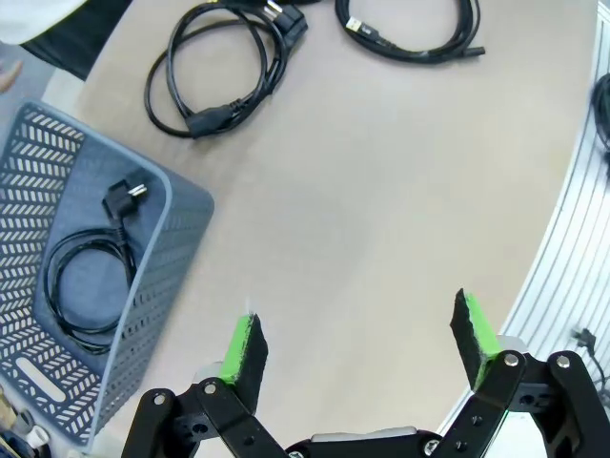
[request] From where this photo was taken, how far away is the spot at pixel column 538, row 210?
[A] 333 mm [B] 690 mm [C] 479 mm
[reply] [A] 333 mm
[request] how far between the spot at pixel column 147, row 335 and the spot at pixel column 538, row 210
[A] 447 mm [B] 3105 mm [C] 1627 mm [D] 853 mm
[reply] [A] 447 mm
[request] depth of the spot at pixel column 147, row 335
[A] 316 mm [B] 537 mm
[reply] [A] 316 mm
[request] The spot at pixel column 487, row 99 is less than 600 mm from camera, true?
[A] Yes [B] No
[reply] [A] Yes
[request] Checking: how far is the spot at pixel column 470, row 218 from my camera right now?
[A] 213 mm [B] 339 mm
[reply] [B] 339 mm
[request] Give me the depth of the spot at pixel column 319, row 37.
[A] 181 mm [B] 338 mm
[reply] [B] 338 mm
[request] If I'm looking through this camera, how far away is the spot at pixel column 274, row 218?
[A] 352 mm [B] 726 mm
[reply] [A] 352 mm
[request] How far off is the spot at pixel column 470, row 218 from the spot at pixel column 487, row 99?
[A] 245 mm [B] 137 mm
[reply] [B] 137 mm
